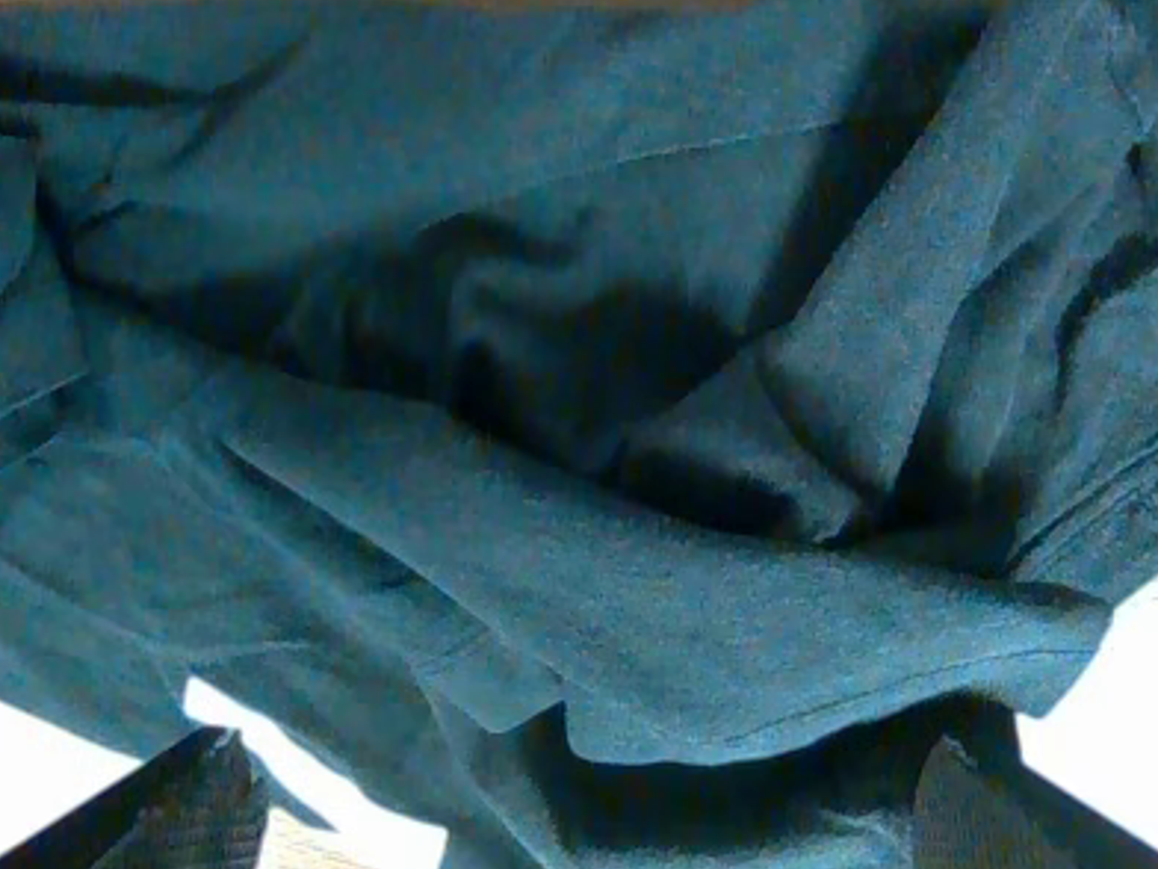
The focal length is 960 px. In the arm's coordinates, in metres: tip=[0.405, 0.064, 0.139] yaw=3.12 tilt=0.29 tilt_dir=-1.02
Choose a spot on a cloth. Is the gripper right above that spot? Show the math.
Cloth: at (571, 388)
Going straight down, the gripper lands at: (661, 537)
Gap right in the picture ≈ -0.022 m
Gap up in the picture ≈ 0.023 m
Picture right, in the arm's axes = (cos(yaw), sin(yaw)) = (cos(3.12), sin(3.12)) = (-1.000, 0.022)
Picture up, in the arm's axes = (-sin(yaw), cos(yaw)) = (-0.022, -1.000)
Move = gap right × picture right + gap up × picture up = -0.022 × (-1.000, 0.022) + 0.023 × (-0.022, -1.000) = (0.021, -0.023) m
Goal = tip + move = (0.405, 0.064) + (0.021, -0.023) = (0.426, 0.041) m
Length of the move = √(0.021² + (-0.023)²) = 0.031 m
Lined up (within 0.02 m)? 0.031 ≥ 0.02, so no
